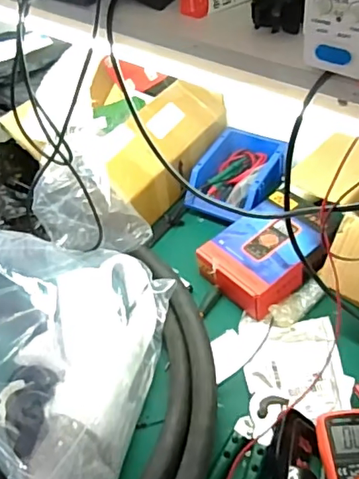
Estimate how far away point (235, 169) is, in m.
0.91
